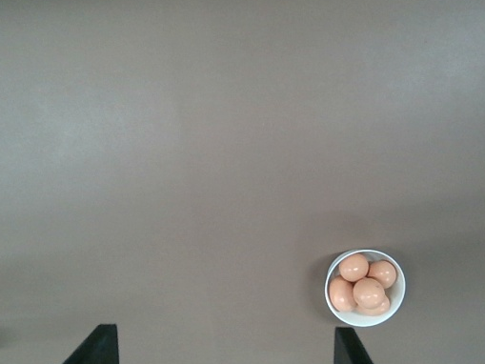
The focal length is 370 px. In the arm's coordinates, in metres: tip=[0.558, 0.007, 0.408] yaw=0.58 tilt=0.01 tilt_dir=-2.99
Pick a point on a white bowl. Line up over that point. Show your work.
White bowl: at (366, 322)
Where the gripper would land: (247, 210)
Error right in the picture ≈ 0.174 m
Error up in the picture ≈ -0.164 m
Picture right, in the arm's axes = (cos(yaw), sin(yaw)) = (cos(0.58), sin(0.58)) = (0.836, 0.548)
Picture up, in the arm's axes = (-sin(yaw), cos(yaw)) = (-0.548, 0.836)
Move = error right × picture right + error up × picture up = 0.174 × (0.836, 0.548) + (-0.164) × (-0.548, 0.836) = (0.235, -0.042) m
Target = tip + move = (0.558, 0.007) + (0.235, -0.042) = (0.793, -0.035) m
Length of the move = √(0.235² + (-0.042)²) = 0.239 m
Lined up already (within 0.02 m)? 0.239 ≥ 0.02, so no
